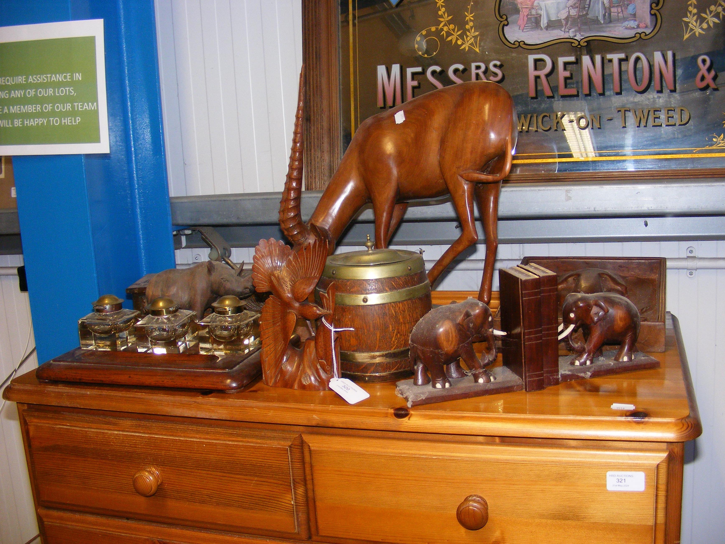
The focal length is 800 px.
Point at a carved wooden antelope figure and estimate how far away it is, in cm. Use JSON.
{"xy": [416, 168], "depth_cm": 123.7}
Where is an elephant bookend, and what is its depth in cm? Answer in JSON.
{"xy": [452, 349], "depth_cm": 105.1}
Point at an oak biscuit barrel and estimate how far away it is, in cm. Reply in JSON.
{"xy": [377, 310], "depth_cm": 110.3}
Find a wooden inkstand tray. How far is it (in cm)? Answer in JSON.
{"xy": [154, 369], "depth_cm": 116.3}
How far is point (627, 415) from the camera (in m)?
0.988
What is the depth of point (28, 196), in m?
1.466
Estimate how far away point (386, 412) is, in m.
1.042
